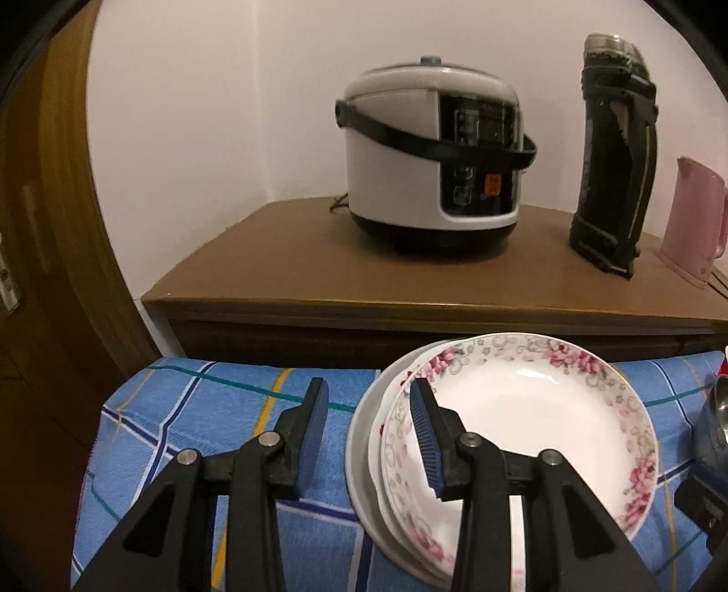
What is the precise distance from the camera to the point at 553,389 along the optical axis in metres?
0.168

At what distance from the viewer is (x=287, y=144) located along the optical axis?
499mm

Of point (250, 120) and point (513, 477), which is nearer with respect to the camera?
point (513, 477)

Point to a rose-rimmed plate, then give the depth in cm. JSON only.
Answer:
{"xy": [523, 424], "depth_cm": 16.3}

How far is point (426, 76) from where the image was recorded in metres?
0.168

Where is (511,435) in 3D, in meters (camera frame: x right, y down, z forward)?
(0.098, 0.082, 0.158)

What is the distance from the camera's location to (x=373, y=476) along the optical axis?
0.123 metres

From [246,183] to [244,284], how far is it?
0.323 m

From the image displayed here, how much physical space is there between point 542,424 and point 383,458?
0.404 feet

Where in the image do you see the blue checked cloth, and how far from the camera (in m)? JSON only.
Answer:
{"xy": [205, 410], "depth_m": 0.185}

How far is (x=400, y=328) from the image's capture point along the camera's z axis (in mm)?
230

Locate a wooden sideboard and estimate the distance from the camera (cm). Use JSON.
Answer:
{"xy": [364, 273], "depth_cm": 26.2}

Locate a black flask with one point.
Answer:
[614, 160]

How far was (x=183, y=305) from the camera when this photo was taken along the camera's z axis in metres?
0.252

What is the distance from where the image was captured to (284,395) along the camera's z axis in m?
0.201

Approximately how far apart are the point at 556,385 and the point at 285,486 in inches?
7.61

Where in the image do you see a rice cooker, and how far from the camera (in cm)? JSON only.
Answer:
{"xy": [432, 155], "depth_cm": 20.5}

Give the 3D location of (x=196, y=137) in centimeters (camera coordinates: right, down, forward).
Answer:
(-25.5, -26.4, 29.8)

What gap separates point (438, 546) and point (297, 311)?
0.201 meters

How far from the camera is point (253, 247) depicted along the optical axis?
34.3cm

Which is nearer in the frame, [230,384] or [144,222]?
[230,384]

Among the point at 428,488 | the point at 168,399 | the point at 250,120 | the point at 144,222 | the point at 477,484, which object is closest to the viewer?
the point at 477,484
